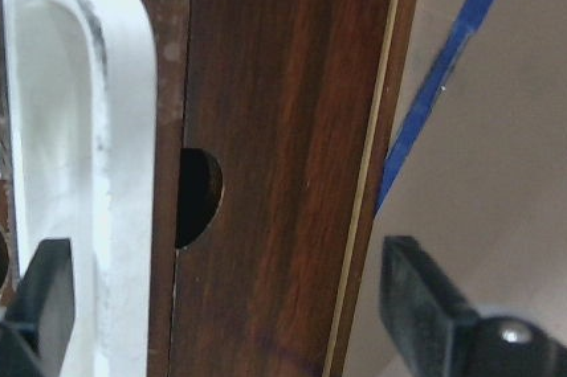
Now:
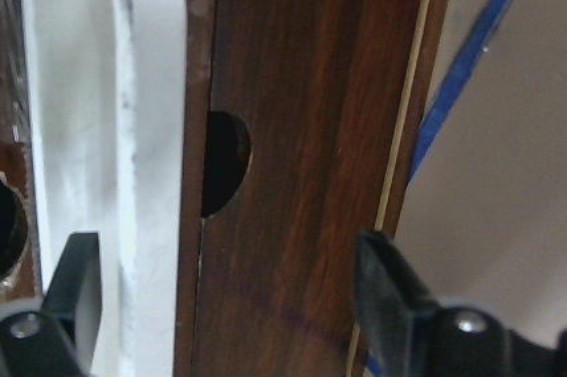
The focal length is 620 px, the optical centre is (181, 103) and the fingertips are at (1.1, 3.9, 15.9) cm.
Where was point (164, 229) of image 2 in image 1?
[137, 261]
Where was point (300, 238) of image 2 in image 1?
[271, 269]
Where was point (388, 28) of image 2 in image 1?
[352, 68]
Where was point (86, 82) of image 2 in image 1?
[65, 124]
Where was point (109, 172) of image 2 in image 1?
[85, 208]
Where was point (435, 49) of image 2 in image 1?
[397, 87]
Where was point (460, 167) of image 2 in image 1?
[423, 198]
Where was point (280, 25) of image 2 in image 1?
[248, 67]
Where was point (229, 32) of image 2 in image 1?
[201, 74]
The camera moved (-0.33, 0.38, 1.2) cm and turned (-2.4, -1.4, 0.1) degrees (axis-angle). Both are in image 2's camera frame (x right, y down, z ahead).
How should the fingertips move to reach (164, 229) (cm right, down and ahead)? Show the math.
In image 1: (137, 261)
Lens distortion: small, but there's too little parallax to triangulate reliably
Depth by eye: about 14.1 cm
Right of the camera = (x - centre x) * depth / focal length = (164 - 181) * 14.1 / 620 = -0.4 cm
Down from the camera = (y - centre y) * depth / focal length = (229 - 103) * 14.1 / 620 = 2.9 cm
From the fingertips = (right, down, depth) - fingertips = (-0.4, 2.9, 14.1) - (1.1, 3.9, 15.9) = (-1.5, -1.0, -1.8) cm
Between the fingers? maybe
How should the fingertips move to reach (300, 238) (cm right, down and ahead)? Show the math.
In image 1: (271, 269)
Lens distortion: small
Corrected for the turn = (271, 269) rotated by (2.4, 1.4, -0.1) degrees = (286, 242)
Parallax in x = 286 - 300 = -14 px
Pixels from centre = 286 - 181 = 105 px
Depth = (focal length * move right - pixels from centre * move ahead) / parallax = (620 * (-0.33) - 105 * 1.2) / (-14) = (-204.6 - 126) / (-14) = -330.6 / (-14) = 23.6 cm
Right of the camera = (x - centre x) * depth / focal length = (300 - 181) * 23.6 / 620 = 4.5 cm
Down from the camera = (y - centre y) * depth / focal length = (238 - 103) * 23.6 / 620 = 5.1 cm
From the fingertips = (right, down, depth) - fingertips = (4.5, 5.1, 23.6) - (1.1, 3.9, 15.9) = (3.4, 1.2, 7.7) cm
Between the fingers? no
